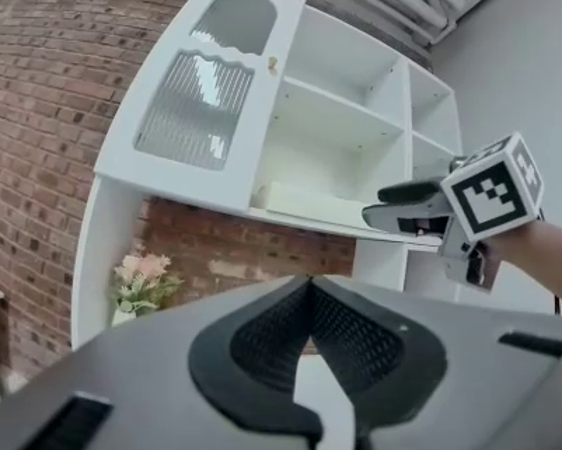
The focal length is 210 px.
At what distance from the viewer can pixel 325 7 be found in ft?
2.610

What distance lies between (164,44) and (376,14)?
1416mm

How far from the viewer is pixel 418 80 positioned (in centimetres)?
58.6

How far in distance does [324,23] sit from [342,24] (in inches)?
2.40

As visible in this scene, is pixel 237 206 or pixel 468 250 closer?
pixel 468 250

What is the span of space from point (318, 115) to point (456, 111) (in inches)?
23.84

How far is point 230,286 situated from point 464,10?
6.755 ft

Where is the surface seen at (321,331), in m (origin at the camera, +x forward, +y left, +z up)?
(0.106, -0.019, -0.056)

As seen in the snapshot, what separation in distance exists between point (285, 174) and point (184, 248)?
1.313 feet

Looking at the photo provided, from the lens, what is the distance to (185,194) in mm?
365

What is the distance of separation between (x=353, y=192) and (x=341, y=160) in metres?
0.127

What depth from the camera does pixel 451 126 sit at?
605 millimetres

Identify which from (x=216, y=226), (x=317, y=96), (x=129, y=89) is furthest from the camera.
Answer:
(x=216, y=226)

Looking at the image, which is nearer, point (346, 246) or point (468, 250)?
point (468, 250)

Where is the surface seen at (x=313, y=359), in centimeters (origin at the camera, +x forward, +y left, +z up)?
(70.8, -9.9, -47.6)

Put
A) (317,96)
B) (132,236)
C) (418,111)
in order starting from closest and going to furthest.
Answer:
(317,96), (132,236), (418,111)

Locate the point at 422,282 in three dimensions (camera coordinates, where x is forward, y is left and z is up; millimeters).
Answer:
(702, -518, -240)

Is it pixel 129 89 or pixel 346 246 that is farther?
pixel 346 246

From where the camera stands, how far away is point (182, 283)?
0.674 metres

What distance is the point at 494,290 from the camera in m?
0.663

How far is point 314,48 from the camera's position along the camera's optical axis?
1.912ft

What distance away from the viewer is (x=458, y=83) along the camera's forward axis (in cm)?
82.4

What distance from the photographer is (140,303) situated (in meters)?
0.455
